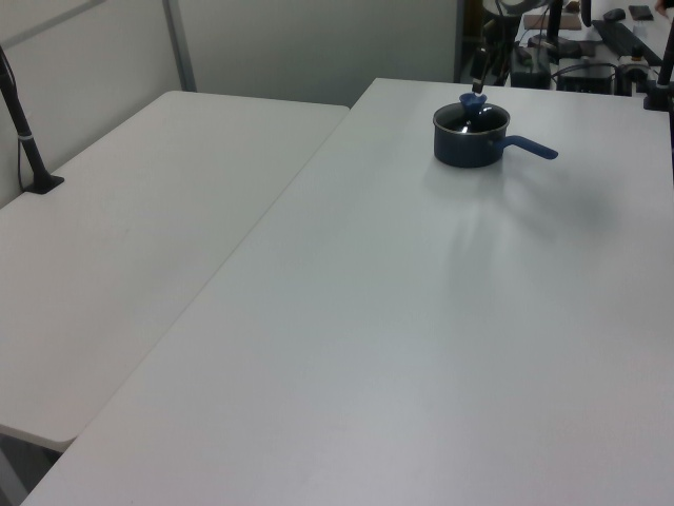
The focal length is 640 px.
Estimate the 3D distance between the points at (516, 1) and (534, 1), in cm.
3.0
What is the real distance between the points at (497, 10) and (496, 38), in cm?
6.0
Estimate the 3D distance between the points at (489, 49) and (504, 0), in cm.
18.9
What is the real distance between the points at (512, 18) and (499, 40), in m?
0.047
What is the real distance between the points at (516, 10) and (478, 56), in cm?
17.9
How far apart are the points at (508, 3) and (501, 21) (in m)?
0.149
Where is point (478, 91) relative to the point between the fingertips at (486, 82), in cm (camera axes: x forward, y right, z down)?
-4.0, -2.5, 2.9
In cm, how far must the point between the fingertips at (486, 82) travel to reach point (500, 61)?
5.6
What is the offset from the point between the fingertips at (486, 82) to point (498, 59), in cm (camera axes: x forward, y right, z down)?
0.0, 2.8, -5.1
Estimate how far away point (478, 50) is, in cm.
129.5
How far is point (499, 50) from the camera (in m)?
1.320
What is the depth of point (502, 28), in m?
1.274
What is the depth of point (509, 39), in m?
1.293
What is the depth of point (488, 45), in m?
1.308
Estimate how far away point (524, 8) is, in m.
1.113
